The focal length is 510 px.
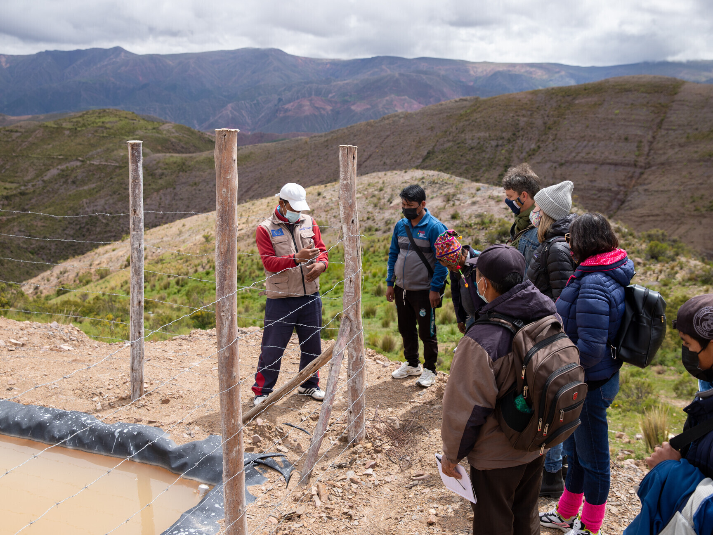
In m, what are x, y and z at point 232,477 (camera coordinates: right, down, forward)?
(-0.74, 1.26, 3.08)

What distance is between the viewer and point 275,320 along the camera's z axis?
16.4 ft

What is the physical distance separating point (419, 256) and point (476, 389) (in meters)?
2.96

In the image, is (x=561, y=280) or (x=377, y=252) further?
(x=377, y=252)

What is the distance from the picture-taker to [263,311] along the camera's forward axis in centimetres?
1076

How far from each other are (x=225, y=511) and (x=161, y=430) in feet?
5.67

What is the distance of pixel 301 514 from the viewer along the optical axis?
11.9ft

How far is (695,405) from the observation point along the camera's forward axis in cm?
200

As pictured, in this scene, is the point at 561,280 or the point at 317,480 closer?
the point at 561,280

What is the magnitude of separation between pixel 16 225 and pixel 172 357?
58360 mm

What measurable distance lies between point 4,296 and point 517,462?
12804 millimetres

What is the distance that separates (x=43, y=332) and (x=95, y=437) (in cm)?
381

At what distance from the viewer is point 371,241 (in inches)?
708

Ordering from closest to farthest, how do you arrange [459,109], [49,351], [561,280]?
[561,280]
[49,351]
[459,109]

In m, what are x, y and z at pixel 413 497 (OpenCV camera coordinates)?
(0.43, 1.74, 3.86)

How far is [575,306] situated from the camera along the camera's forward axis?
291cm

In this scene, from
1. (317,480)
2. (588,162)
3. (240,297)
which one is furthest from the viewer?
(588,162)

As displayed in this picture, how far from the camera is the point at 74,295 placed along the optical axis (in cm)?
1574

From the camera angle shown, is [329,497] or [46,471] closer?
[329,497]

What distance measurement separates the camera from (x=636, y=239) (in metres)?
17.4

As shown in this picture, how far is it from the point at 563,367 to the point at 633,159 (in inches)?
2001

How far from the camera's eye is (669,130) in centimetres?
4900

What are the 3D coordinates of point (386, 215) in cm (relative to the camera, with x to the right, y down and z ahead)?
(124, -218, 2127)
